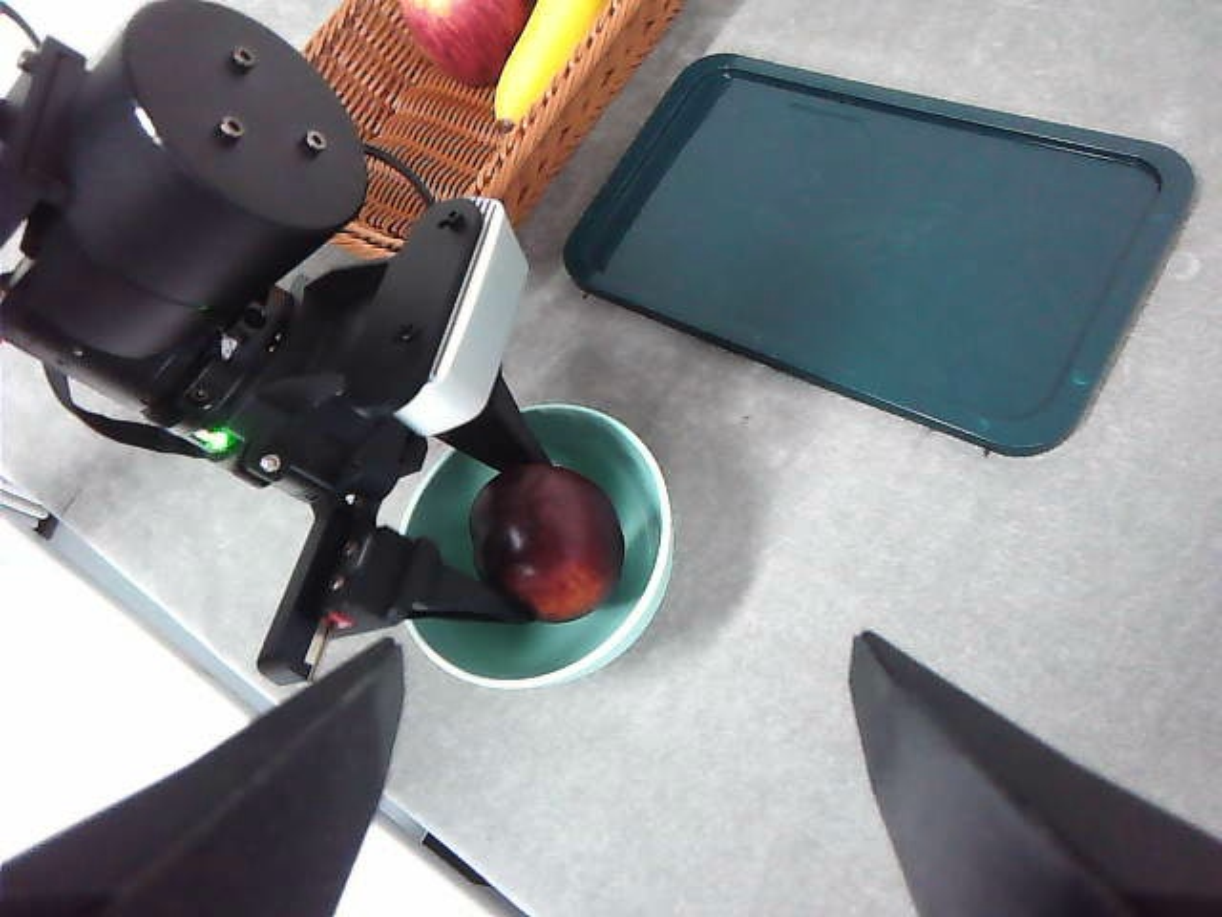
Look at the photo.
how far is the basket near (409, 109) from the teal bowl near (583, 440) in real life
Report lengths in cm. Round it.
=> 31
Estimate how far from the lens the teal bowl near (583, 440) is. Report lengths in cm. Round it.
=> 36
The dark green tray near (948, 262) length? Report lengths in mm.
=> 265
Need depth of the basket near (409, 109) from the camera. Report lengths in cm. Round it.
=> 55
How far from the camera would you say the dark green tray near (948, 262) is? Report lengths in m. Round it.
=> 0.40
